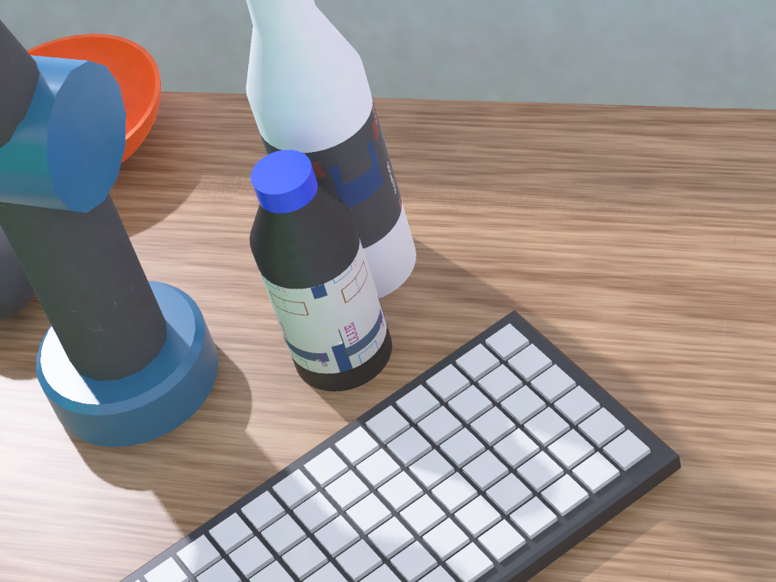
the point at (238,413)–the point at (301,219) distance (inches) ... 5.2
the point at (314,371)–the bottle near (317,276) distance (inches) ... 2.9
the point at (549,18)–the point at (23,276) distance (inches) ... 15.6
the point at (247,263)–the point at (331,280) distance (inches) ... 5.7
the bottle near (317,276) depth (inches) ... 37.4
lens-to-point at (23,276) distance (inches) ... 42.2
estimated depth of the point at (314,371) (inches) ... 39.7
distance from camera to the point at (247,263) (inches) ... 43.0
